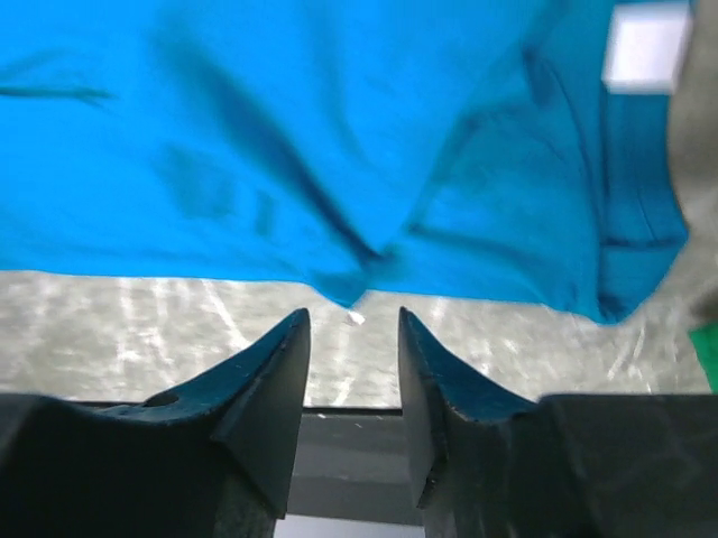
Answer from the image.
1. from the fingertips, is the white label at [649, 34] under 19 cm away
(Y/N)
Y
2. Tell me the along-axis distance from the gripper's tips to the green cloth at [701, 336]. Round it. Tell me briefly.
Around 2 cm forward.
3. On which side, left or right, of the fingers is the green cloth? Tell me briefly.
Right, judging by the image.
